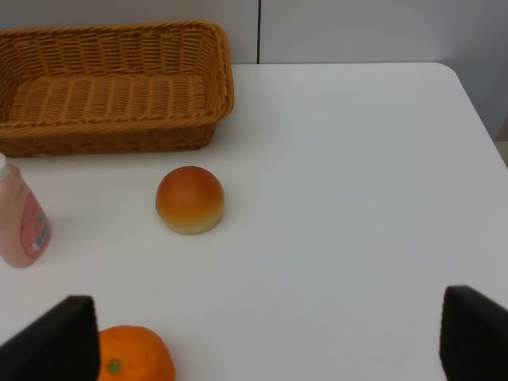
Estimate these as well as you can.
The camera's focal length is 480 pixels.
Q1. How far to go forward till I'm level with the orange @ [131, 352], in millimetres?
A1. 167 millimetres more.

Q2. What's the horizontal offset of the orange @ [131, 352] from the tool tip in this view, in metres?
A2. Close to 0.088 metres to the left.

